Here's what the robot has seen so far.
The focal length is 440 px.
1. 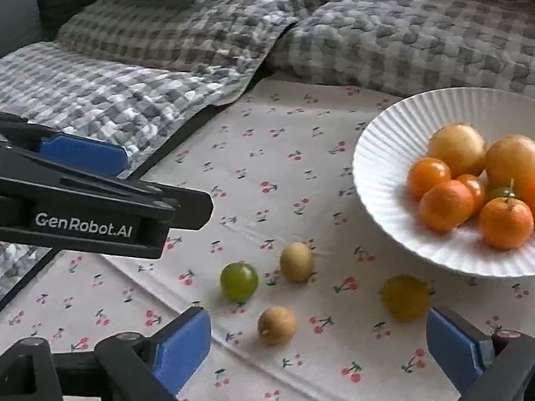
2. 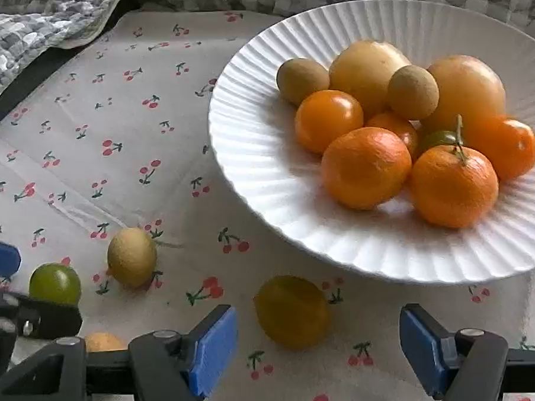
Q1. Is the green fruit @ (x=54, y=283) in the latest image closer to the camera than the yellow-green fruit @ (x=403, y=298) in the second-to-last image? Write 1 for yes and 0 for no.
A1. 1

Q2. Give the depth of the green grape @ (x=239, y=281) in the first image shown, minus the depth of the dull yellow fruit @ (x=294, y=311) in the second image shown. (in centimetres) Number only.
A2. 13.5

